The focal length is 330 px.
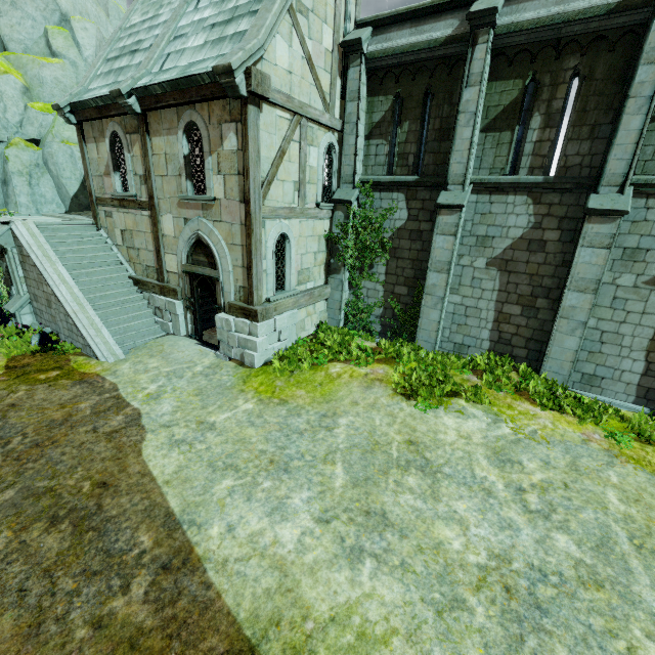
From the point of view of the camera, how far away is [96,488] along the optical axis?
18.7 ft

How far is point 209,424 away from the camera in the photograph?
7496 mm

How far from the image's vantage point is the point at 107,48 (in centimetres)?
1175

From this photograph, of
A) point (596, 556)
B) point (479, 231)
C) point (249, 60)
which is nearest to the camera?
point (596, 556)

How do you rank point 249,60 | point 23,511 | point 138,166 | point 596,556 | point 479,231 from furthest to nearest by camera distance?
1. point 138,166
2. point 479,231
3. point 249,60
4. point 23,511
5. point 596,556

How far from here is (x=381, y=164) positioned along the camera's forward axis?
11.2 meters

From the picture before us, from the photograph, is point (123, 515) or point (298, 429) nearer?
point (123, 515)

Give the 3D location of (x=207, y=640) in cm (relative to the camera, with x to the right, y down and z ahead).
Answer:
(-141, 368, 385)

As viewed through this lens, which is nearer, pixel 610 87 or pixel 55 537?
pixel 55 537

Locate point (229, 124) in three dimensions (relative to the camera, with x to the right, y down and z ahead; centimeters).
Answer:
(-249, -517, 833)

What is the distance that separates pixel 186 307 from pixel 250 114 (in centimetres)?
627

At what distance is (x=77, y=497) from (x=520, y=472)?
312 inches

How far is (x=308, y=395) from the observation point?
8.70m

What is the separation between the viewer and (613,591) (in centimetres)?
440

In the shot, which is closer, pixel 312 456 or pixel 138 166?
pixel 312 456

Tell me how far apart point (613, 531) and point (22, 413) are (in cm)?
1178

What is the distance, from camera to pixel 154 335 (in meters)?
11.6

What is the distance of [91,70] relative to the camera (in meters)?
11.6

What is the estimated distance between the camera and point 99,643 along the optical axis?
382cm

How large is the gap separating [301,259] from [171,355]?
5289mm

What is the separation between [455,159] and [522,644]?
10.6 meters

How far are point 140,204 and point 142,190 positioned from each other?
1.50 ft

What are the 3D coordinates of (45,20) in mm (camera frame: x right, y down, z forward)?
(-13883, -15092, 16125)
